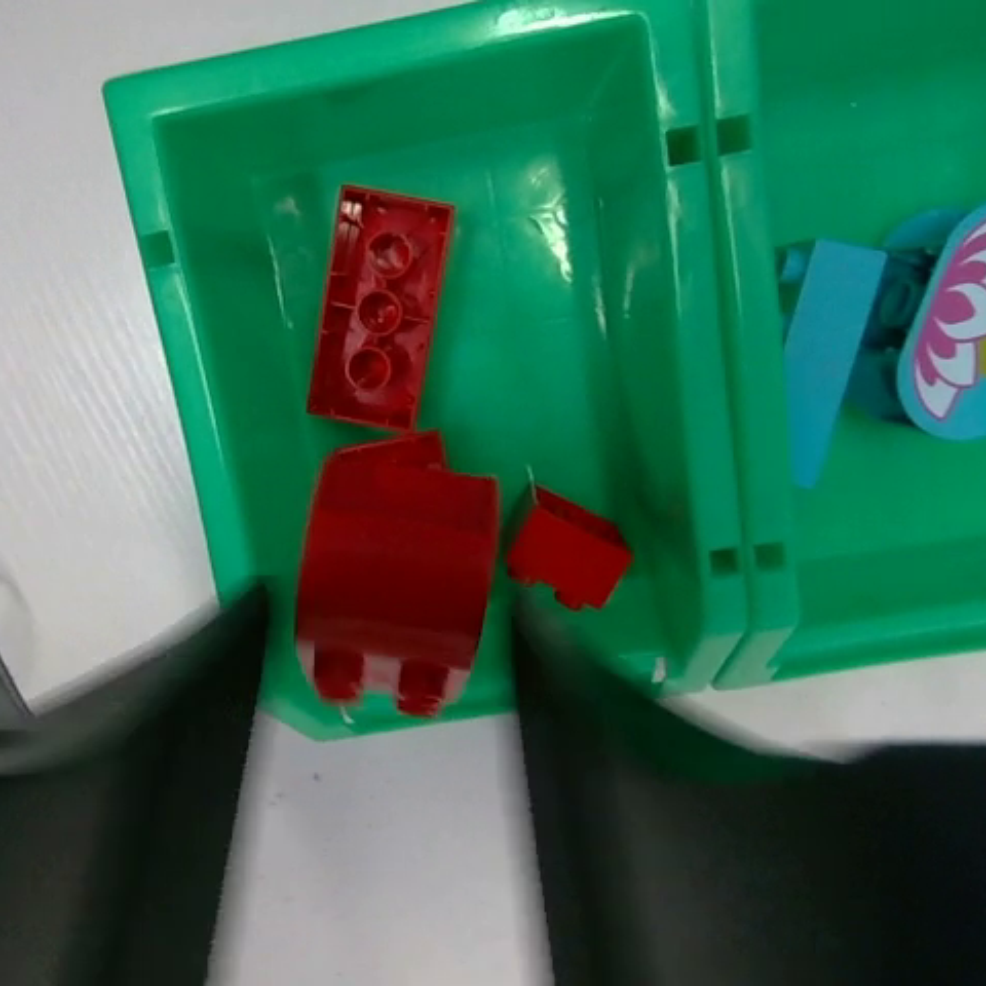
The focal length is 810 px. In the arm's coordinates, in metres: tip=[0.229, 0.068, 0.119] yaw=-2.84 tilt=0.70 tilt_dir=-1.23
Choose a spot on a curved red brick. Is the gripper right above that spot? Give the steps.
Curved red brick: at (397, 565)
Spot straight below the gripper: (386, 593)
Gap right in the picture: about 0.003 m
Gap up in the picture: about 0.005 m
Picture right, in the arm's axes = (cos(yaw), sin(yaw)) = (cos(-2.84), sin(-2.84)) = (-0.955, -0.297)
Picture up, in the arm's axes = (-sin(yaw), cos(yaw)) = (0.297, -0.955)
Move = gap right * picture right + gap up * picture up = 0.003 * (-0.955, -0.297) + 0.005 * (0.297, -0.955) = (-0.001, -0.006) m
New position = tip + move = (0.229, 0.068) + (-0.001, -0.006) = (0.228, 0.062) m
Length of the move = sqrt((-0.001)^2 + (-0.006)^2) = 0.006 m
Lined up (within 0.02 m)? 0.006 < 0.02, so yes
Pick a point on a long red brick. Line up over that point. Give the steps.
Long red brick: at (378, 305)
Spot straight below the gripper: (386, 593)
Gap right in the picture: about -0.009 m
Gap up in the picture: about 0.056 m
Picture right, in the arm's axes = (cos(yaw), sin(yaw)) = (cos(-2.84), sin(-2.84)) = (-0.955, -0.297)
Picture up, in the arm's axes = (-sin(yaw), cos(yaw)) = (0.297, -0.955)
Move = gap right * picture right + gap up * picture up = -0.009 * (-0.955, -0.297) + 0.056 * (0.297, -0.955) = (0.025, -0.051) m
New position = tip + move = (0.229, 0.068) + (0.025, -0.051) = (0.254, 0.017) m
Length of the move = sqrt(0.025^2 + (-0.051)^2) = 0.057 m
Lined up before moving (within 0.02 m)? 0.057 >= 0.02, so no
